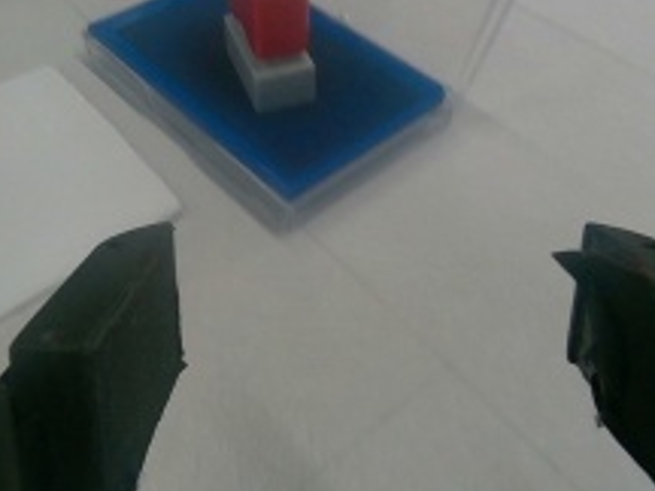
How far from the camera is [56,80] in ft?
0.904

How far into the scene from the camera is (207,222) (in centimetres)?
23.3

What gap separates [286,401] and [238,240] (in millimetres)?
62

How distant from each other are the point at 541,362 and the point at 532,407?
1.6 cm

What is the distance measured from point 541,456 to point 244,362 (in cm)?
8.9

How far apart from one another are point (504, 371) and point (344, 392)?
4.9 centimetres

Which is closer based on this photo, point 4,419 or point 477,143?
point 4,419

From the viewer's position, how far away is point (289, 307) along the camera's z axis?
0.697ft

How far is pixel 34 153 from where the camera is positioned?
24.8 cm

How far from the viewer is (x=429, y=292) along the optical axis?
21.8cm

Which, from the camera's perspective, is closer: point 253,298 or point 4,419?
point 4,419

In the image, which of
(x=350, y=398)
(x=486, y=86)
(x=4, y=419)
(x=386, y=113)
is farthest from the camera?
(x=486, y=86)

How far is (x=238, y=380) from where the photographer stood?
0.196m

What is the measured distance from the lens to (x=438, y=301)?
21.6 cm

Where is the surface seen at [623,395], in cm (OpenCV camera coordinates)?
(3.9, 2.0, 8.8)

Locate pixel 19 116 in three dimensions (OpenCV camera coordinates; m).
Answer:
(-0.123, -0.052, 0.261)

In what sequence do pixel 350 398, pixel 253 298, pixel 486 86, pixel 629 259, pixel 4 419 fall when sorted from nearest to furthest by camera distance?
1. pixel 4 419
2. pixel 629 259
3. pixel 350 398
4. pixel 253 298
5. pixel 486 86

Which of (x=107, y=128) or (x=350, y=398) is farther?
(x=107, y=128)

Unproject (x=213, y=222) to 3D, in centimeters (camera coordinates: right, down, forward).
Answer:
(-4.0, -0.8, 23.3)

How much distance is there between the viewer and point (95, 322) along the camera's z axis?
0.073 metres

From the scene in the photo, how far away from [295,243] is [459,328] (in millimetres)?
62

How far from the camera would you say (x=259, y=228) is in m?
0.232

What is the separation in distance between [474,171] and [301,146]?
2.69 inches
